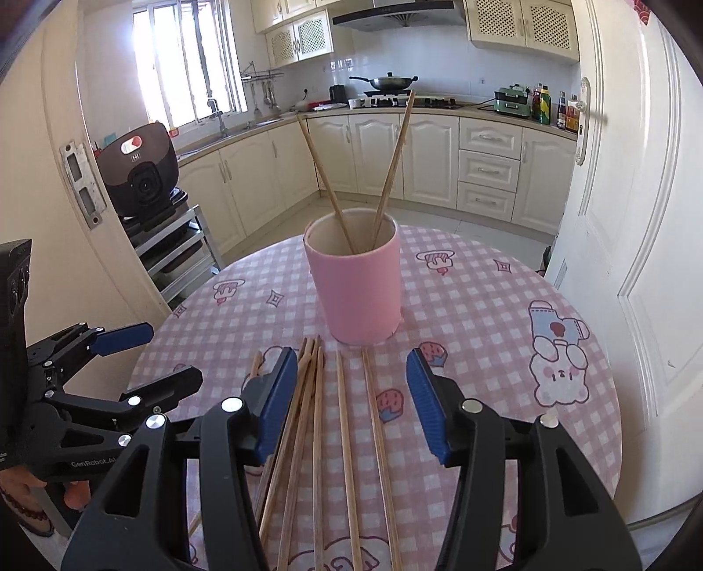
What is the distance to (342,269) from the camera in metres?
0.201

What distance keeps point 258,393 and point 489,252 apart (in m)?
0.361

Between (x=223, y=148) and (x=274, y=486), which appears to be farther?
(x=223, y=148)

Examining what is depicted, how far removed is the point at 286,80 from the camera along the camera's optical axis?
6.906ft

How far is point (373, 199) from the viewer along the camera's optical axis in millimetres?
2083

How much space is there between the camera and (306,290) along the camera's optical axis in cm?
33.8

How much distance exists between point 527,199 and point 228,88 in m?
2.543

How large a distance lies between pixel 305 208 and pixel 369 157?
2.274 ft

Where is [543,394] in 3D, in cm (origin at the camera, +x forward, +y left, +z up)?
(18.7, -17.7, -9.9)

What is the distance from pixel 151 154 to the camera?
1.927 feet

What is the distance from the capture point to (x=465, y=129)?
1.359 meters

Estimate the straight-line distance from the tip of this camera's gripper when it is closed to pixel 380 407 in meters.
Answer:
0.109

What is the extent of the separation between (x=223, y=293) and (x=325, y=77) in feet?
8.593

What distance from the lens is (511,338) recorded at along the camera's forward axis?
0.241 m

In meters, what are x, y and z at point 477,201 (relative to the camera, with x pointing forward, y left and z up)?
(1.626, -0.859, 0.567)

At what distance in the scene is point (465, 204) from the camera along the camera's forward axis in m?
1.693

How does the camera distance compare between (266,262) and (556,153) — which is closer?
(266,262)

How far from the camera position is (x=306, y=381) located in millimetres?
235

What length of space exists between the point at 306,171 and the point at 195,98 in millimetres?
1216

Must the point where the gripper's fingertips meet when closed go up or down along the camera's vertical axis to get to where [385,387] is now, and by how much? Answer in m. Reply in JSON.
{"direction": "down", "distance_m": 0.053}

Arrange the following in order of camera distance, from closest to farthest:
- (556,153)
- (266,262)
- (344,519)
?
(344,519), (266,262), (556,153)

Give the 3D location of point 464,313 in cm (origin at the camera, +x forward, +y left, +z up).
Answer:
(27.7, -12.4, -3.0)

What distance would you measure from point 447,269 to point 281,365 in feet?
0.924

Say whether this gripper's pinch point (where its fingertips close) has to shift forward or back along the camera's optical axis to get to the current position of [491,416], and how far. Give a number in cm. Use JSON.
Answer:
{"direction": "back", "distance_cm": 6.0}

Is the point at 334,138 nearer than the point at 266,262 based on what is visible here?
No

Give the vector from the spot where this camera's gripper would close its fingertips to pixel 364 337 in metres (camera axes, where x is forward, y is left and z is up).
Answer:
(0.127, -0.012, -0.012)

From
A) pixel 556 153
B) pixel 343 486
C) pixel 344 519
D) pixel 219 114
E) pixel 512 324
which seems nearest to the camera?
pixel 344 519
